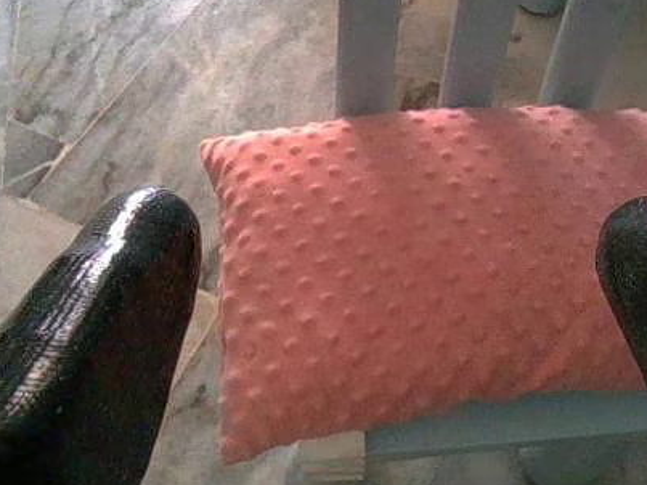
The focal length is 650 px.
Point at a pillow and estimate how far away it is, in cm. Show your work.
Pixel: (467, 259)
Opposite edges: (457, 110), (499, 397)
Size in the image = sqrt((499 - 457)^2 + (397 - 110)^2) = 290 px
Real size: about 21.9 cm
Depth = focal length * real size / size in the image = 650 * 21.9 / 290 = 49.1 cm
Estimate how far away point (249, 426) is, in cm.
43.1
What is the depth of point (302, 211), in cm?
47.7
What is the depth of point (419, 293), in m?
0.44
